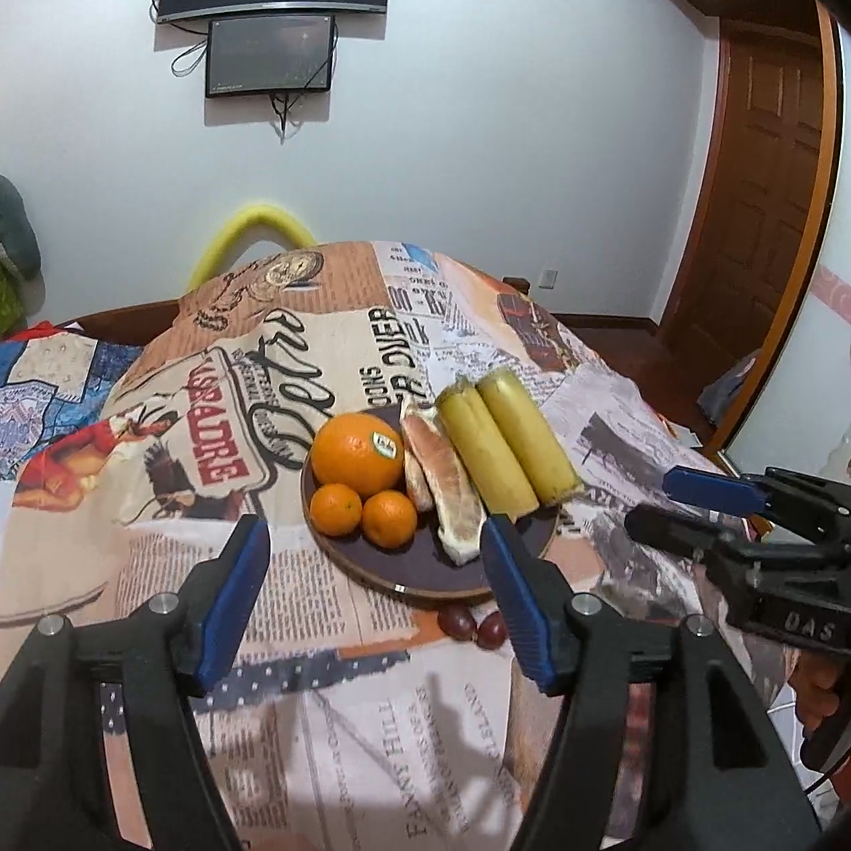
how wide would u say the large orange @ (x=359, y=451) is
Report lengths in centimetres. 6.3 centimetres.
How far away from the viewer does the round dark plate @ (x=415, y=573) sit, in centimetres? 24.9 centimetres.
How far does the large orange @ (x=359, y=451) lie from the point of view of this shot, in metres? 0.270 metres.
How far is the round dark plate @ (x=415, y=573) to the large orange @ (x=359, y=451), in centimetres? 8.7 centimetres.
